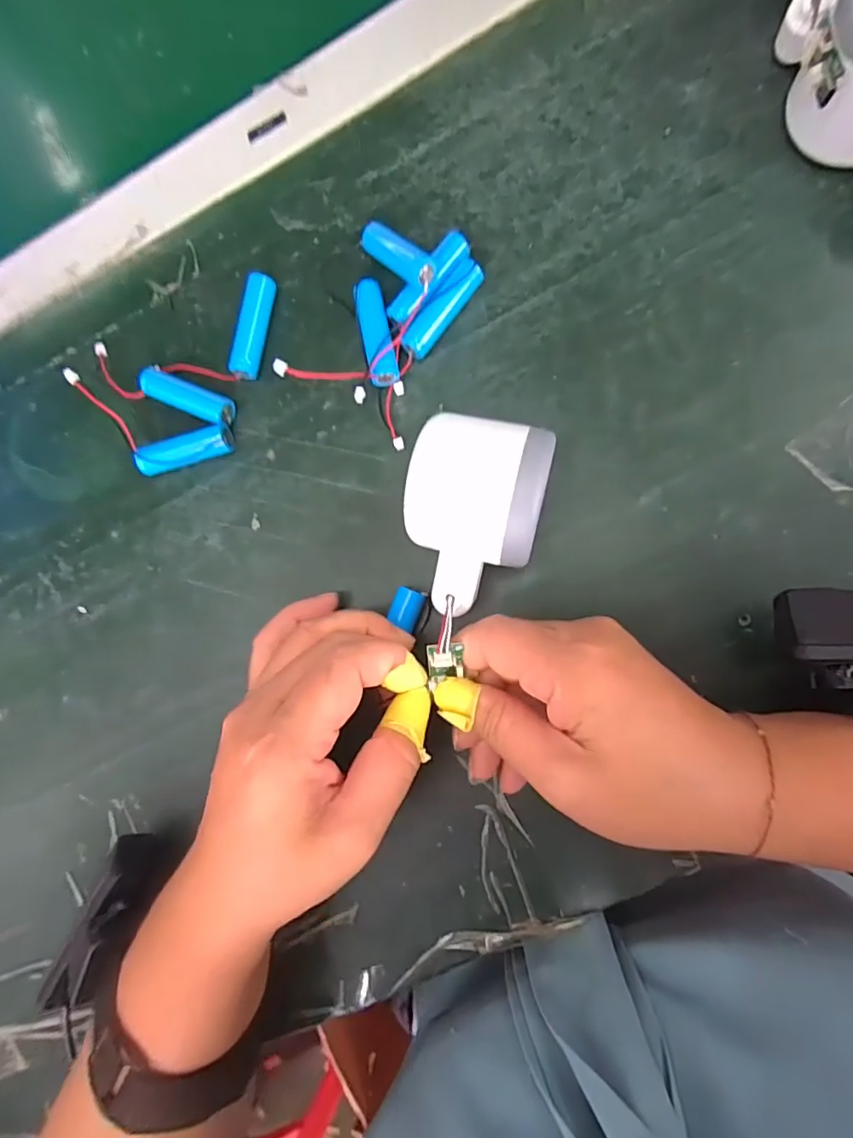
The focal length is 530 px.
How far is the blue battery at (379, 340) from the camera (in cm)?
26.4
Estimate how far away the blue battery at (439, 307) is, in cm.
26.3
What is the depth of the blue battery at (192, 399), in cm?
28.0
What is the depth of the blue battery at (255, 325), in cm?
27.7
